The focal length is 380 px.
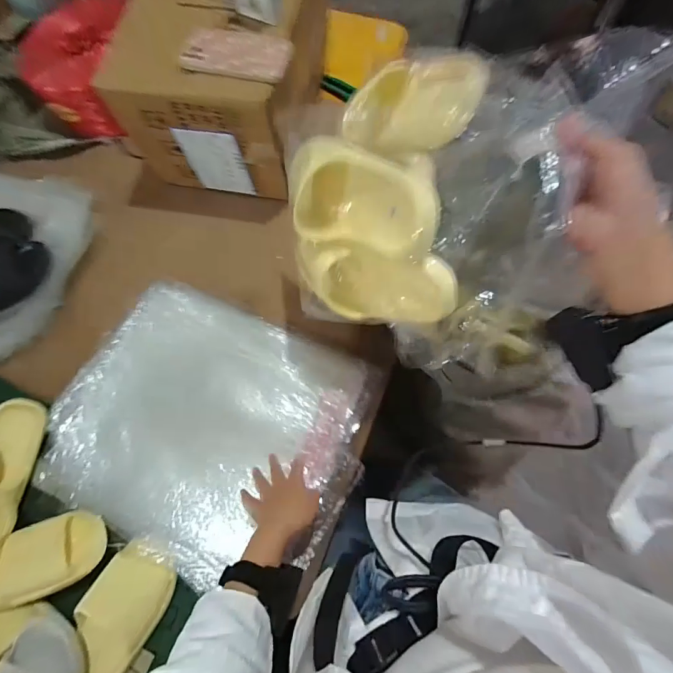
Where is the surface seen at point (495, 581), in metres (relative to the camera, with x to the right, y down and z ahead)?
(0.095, 0.146, 0.228)

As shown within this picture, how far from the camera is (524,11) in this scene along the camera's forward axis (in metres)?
1.711

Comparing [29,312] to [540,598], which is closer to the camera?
[540,598]

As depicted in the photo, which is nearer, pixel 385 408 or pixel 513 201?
pixel 513 201

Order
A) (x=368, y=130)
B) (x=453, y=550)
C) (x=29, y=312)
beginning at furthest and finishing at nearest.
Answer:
(x=29, y=312)
(x=368, y=130)
(x=453, y=550)

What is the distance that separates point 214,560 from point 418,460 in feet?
2.154

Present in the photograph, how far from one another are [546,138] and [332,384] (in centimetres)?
46.1

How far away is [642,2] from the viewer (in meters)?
1.189

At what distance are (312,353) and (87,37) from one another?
0.816 meters

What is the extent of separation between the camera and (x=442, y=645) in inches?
11.13

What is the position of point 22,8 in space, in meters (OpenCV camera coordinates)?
(-1.282, -1.341, 1.567)

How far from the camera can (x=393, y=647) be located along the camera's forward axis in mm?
304

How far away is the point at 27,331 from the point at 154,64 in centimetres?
52.0

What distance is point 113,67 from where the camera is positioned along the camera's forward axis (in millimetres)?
573

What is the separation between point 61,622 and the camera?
0.511 m

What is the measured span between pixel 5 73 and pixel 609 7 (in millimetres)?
1716

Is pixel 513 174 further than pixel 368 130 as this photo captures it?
No

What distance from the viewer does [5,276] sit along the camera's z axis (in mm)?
661

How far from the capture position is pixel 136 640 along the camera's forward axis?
0.531m

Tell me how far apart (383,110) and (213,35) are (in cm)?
34.5

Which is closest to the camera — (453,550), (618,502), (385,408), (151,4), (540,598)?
(540,598)

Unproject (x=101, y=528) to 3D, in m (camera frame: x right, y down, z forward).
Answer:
(-0.361, 0.295, 0.589)

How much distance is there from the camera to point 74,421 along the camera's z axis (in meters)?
0.618
